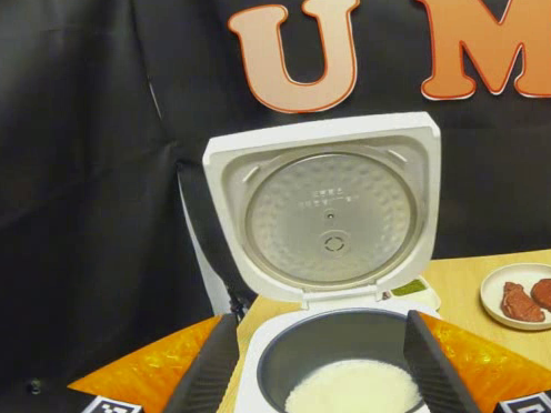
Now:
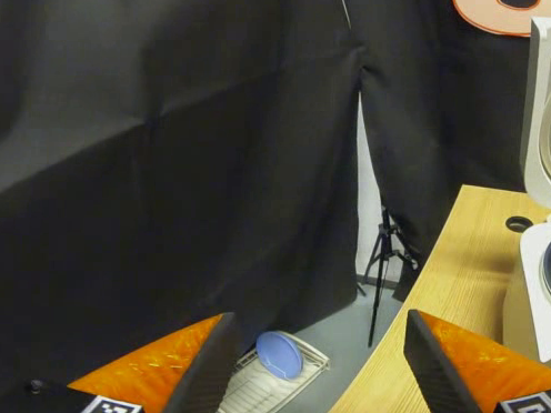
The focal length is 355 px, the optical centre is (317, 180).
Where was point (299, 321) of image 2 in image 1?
hidden
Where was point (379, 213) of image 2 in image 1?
[225, 292]
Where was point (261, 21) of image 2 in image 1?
[61, 136]
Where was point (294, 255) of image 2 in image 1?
[139, 339]
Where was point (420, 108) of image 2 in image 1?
hidden
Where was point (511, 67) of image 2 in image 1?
hidden
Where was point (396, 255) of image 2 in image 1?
hidden
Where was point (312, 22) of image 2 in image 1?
[118, 123]
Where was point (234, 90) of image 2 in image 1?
[43, 204]
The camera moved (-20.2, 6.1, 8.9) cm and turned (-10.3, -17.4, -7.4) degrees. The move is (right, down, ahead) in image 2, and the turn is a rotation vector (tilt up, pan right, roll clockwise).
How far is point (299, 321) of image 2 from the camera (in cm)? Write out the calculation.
Same point in image 1: hidden, so can't triangulate
Depth ≈ 118.2 cm
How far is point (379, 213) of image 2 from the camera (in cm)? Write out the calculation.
Same point in image 1: (225, 292)
Lens distortion: too large to triangulate
Depth ≈ 118.5 cm
